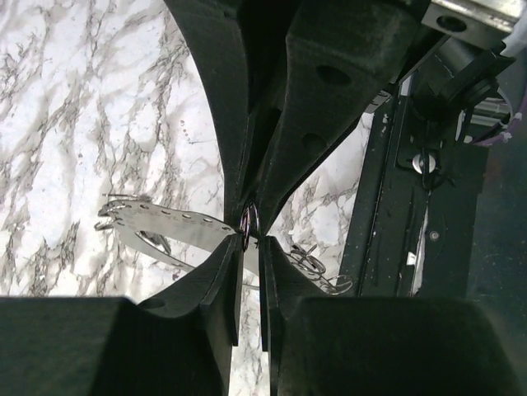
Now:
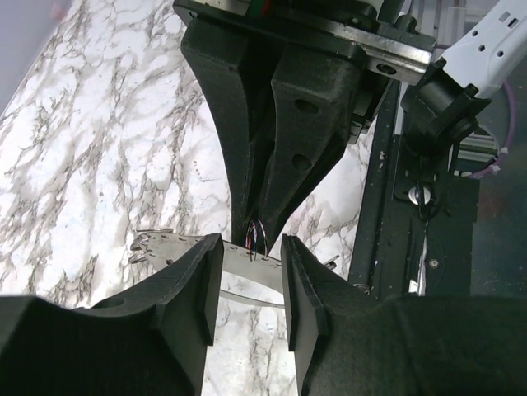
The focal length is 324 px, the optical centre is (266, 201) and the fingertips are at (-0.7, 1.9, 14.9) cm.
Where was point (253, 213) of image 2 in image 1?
[249, 194]
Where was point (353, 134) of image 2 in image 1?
[374, 103]
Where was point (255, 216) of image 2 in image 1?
[252, 199]
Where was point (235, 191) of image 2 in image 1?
[228, 169]
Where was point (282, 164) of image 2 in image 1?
[290, 143]
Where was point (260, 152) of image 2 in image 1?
[261, 124]
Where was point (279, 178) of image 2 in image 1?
[284, 159]
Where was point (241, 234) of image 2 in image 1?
[235, 216]
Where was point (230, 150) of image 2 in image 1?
[223, 122]
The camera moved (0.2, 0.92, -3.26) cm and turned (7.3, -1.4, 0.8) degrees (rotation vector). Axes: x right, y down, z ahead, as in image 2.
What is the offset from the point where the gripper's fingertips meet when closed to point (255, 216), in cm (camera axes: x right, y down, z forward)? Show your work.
Match in image 1: (252, 199)
Lens distortion: small
Corrected for the turn = (252, 199) rotated by (-7.3, 1.4, -0.8) degrees = (260, 241)
Parallax in y = 241 - 216 = 25 px
Pixels from centre = 241 - 201 = 40 px
Depth = (focal length * move down - pixels from centre * move ahead) / parallax = (324 * 0.92 - 40 * (-3.26)) / 25 = (298.08 - (-130.4)) / 25 = 428.48 / 25 = 17.1 cm
Right of the camera = (x - centre x) * depth / focal length = (255 - 266) * 17.1 / 324 = -0.6 cm
Down from the camera = (y - centre y) * depth / focal length = (216 - 201) * 17.1 / 324 = 0.8 cm
Offset = (right, down, depth) - fingertips = (-0.6, 0.8, 17.1) - (-0.7, 1.9, 14.9) = (0.1, -1.1, 2.2) cm
Between the fingers? no
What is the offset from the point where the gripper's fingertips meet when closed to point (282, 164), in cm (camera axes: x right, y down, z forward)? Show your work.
Match in image 1: (290, 143)
Lens distortion: small
Corrected for the turn = (290, 143) rotated by (-7.3, 1.4, -0.8) degrees = (297, 184)
Parallax in y = 184 - 164 = 20 px
Pixels from centre = 184 - 201 = -17 px
Depth = (focal length * move down - pixels from centre * move ahead) / parallax = (324 * 0.92 - (-17) * (-3.26)) / 20 = (298.08 - 55.42) / 20 = 242.66 / 20 = 12.1 cm
Right of the camera = (x - centre x) * depth / focal length = (282 - 266) * 12.1 / 324 = 0.6 cm
Down from the camera = (y - centre y) * depth / focal length = (164 - 201) * 12.1 / 324 = -1.4 cm
Offset = (right, down, depth) - fingertips = (0.6, -1.4, 12.1) - (-0.7, 1.9, 14.9) = (1.3, -3.3, -2.8) cm
Between the fingers? no
